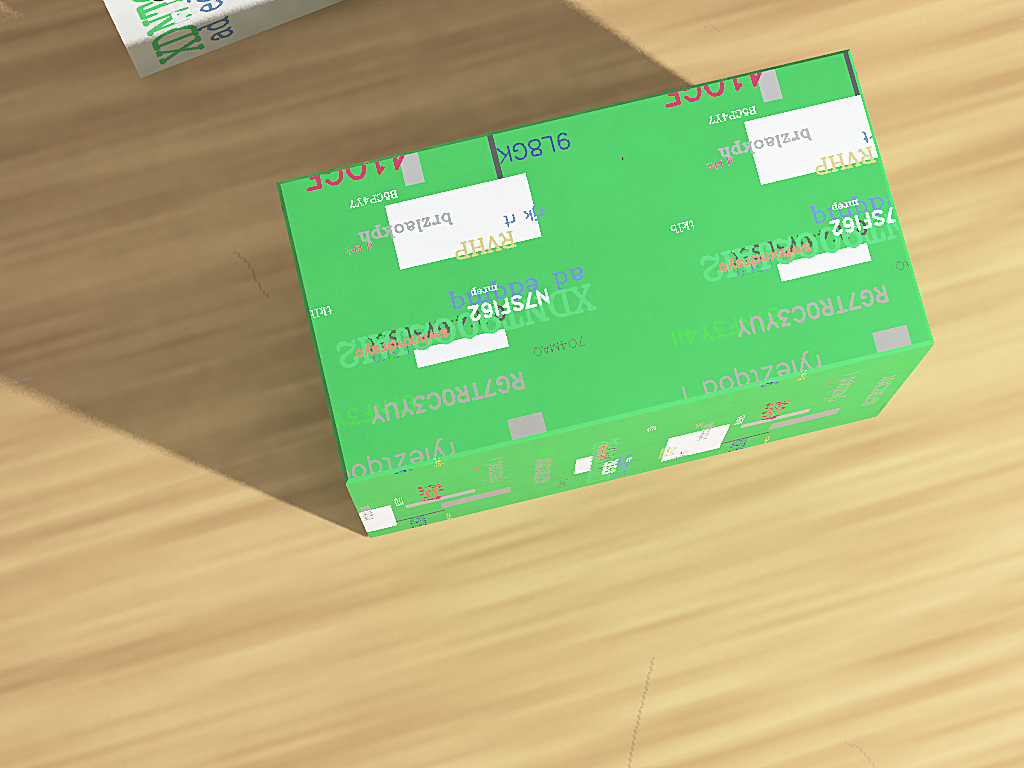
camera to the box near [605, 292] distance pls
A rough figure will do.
About 47 cm.
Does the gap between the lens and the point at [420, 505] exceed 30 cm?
Yes.
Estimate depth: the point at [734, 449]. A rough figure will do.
About 53 cm.
